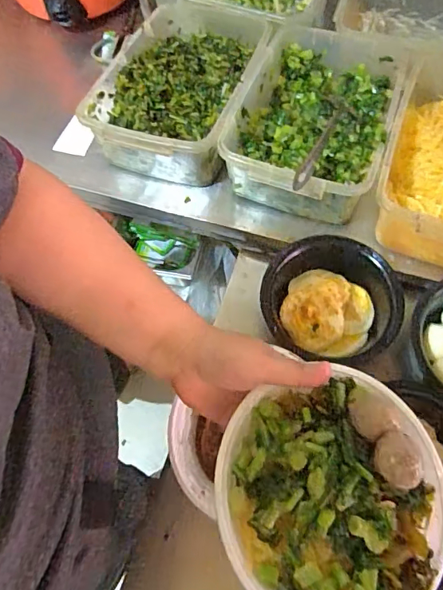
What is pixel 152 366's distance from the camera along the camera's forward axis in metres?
0.39

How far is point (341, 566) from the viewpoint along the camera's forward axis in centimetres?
32.0

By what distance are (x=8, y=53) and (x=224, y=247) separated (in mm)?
647

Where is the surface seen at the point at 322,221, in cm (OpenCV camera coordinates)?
(14.3, -10.8, 61.5)

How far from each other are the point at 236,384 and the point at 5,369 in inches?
6.68

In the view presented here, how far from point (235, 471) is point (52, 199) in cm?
25.2

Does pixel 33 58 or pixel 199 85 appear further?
pixel 33 58

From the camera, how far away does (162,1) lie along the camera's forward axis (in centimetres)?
70.8

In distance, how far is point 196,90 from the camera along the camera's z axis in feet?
2.16

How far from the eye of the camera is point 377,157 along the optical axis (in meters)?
0.54

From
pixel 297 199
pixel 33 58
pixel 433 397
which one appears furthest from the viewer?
pixel 33 58

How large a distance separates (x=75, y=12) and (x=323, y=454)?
85.1 cm

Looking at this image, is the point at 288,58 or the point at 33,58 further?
the point at 33,58

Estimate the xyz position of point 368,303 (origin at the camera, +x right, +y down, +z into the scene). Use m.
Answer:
(0.189, 0.005, 0.574)

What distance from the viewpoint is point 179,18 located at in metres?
0.71

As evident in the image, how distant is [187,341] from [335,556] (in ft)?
0.58

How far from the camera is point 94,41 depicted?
0.83 m

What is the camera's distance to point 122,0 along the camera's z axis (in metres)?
0.79

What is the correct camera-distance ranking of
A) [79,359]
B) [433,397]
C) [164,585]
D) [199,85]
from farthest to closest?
[164,585] > [199,85] > [433,397] > [79,359]

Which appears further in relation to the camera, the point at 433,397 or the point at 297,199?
the point at 297,199

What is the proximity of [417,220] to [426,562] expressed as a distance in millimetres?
327

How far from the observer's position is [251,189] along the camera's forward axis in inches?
23.99

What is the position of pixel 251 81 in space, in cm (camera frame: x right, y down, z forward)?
(4.4, -30.9, 60.8)
